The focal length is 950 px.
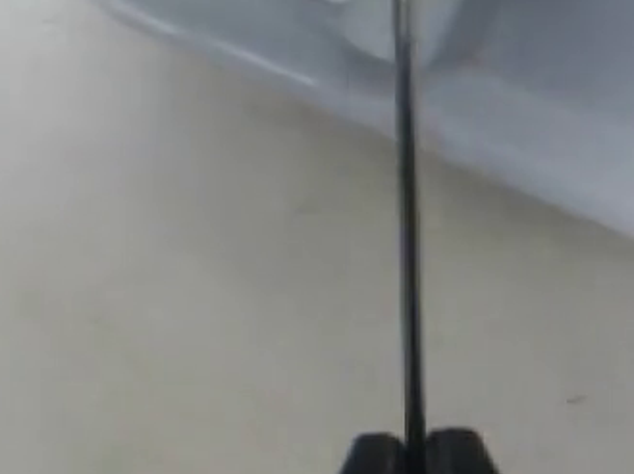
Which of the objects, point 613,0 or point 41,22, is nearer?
point 613,0

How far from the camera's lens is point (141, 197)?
230mm

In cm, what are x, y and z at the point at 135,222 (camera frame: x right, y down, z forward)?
(-4.3, -0.3, 23.2)

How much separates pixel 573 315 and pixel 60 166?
0.129 metres

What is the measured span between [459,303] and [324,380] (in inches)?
1.47

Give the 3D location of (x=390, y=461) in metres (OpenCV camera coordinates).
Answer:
(0.008, 0.025, 0.106)

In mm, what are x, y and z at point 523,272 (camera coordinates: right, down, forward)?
(42, 7, 191)

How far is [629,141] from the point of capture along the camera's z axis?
0.174 m

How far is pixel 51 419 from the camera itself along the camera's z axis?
25.0 cm

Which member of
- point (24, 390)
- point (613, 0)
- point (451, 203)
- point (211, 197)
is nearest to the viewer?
point (613, 0)

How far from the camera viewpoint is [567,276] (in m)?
0.187

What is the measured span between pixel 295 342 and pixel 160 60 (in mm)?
72

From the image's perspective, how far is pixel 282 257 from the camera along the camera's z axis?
0.215 m

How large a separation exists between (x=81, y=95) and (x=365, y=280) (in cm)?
8.4

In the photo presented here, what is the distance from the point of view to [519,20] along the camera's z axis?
0.183 metres

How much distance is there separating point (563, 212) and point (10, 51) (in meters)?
0.142

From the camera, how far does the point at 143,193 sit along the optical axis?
0.230 m

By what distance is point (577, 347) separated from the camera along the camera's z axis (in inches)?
7.39

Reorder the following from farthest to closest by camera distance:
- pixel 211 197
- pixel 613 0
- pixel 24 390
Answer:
pixel 24 390 → pixel 211 197 → pixel 613 0

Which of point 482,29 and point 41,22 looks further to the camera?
point 41,22

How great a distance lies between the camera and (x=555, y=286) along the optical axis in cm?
18.8

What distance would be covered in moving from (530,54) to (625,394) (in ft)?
0.229

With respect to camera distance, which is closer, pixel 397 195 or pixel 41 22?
pixel 397 195
